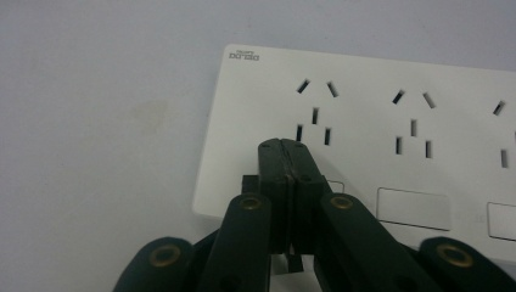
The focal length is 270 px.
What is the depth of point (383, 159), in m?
0.117
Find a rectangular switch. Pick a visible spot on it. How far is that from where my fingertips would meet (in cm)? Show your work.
Where the fingertips would meet: at (278, 161), depth ≈ 11.2 cm
Rectangular switch: at (414, 207), depth ≈ 11.1 cm
Forward = object depth - fingertip depth = 11.1 - 11.2 = -0.1 cm
Right of the fingertips ≈ 5.7 cm
Down from the fingertips ≈ 2.0 cm
Distance = sqrt(forward^2 + right^2 + down^2) = sqrt((-0.1)^2 + 5.7^2 + 2.0^2) = 6.0 cm
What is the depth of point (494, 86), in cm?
12.2
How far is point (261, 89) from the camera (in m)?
0.128
